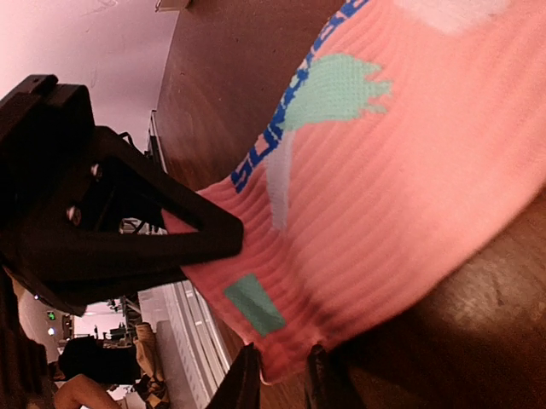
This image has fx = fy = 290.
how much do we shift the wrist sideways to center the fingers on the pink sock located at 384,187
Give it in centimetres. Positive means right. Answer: 2.5
